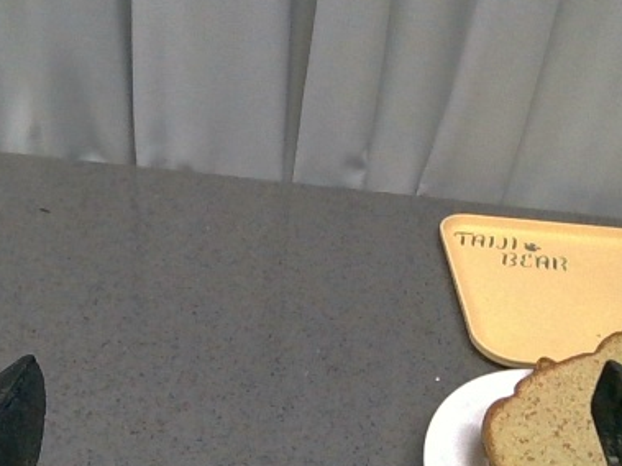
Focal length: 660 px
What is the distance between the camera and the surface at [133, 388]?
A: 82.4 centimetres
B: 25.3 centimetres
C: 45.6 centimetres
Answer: C
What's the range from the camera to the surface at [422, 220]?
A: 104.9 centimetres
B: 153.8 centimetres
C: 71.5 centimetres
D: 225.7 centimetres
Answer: C
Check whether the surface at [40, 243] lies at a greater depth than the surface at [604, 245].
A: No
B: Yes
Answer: A
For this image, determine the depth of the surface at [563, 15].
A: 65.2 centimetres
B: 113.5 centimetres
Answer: A
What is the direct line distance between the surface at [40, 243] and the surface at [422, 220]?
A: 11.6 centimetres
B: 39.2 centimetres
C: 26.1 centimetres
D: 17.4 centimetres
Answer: B
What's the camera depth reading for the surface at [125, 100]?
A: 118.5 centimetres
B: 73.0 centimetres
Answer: B
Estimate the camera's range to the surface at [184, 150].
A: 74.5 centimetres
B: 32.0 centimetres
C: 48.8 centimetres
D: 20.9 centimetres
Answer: A
